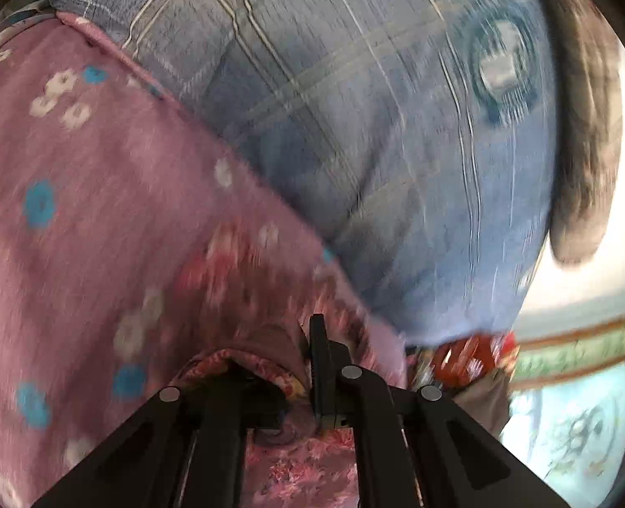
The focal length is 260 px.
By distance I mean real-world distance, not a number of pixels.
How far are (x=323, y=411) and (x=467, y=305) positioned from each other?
420mm

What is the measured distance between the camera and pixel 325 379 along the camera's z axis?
0.252ft

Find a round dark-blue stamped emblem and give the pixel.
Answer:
(502, 68)

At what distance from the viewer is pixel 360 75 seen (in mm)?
134

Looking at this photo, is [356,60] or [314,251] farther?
[314,251]

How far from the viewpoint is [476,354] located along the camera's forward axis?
0.534 metres

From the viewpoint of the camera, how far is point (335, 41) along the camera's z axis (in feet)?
0.381

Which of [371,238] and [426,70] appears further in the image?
[371,238]

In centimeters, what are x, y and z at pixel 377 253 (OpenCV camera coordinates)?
(6.8, -0.1, 26.5)

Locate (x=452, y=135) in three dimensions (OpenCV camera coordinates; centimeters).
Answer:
(11.3, -9.5, 17.0)

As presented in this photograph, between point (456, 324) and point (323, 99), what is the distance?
0.473 m

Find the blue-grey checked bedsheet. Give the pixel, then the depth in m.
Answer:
(356, 149), 0.177 m

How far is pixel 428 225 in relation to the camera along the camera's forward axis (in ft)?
0.793

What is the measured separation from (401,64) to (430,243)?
0.188 m

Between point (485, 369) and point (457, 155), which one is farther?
point (485, 369)

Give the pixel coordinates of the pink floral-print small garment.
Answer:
(104,232)

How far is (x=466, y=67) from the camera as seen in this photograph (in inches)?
4.93

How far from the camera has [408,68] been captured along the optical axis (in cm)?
13.1

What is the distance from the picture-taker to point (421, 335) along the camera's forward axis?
0.453m

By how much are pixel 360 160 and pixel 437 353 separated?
59.5cm
